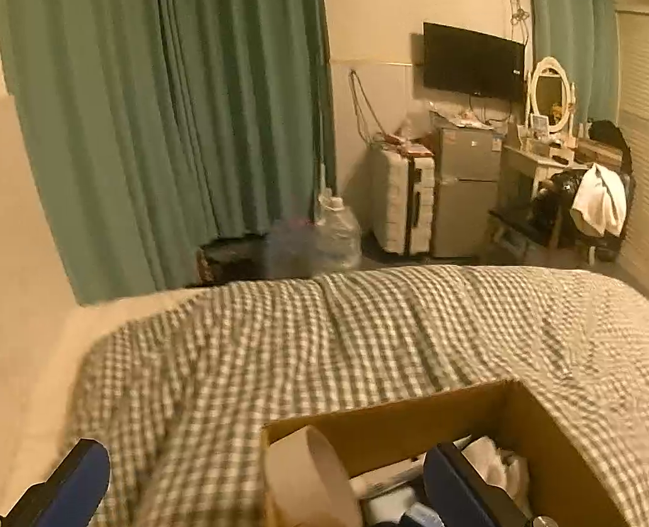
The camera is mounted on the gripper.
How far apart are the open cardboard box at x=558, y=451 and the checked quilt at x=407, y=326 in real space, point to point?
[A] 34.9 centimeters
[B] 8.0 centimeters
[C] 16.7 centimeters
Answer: [A] 34.9 centimeters
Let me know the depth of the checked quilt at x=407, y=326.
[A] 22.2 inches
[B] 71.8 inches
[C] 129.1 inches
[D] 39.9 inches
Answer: [A] 22.2 inches
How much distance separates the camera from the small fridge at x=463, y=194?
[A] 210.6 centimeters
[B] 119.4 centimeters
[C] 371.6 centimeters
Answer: [A] 210.6 centimeters
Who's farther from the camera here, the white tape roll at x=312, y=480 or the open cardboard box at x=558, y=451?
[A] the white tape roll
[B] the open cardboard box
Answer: [B] the open cardboard box
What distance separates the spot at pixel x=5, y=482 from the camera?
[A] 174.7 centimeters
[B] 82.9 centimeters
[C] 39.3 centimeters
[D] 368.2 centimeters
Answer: [C] 39.3 centimeters
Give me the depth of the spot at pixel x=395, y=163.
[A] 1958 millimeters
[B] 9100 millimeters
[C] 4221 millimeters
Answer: [A] 1958 millimeters
